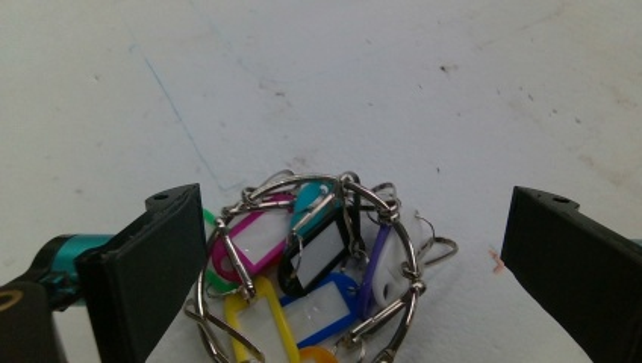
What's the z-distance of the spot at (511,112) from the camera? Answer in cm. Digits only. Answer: 20.7
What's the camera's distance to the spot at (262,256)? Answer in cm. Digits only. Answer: 13.5
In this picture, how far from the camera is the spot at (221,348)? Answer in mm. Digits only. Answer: 122
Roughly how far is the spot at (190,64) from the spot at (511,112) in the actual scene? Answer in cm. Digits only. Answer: 21.4
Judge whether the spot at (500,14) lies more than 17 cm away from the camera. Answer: yep
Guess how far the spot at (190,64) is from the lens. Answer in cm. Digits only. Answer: 22.4
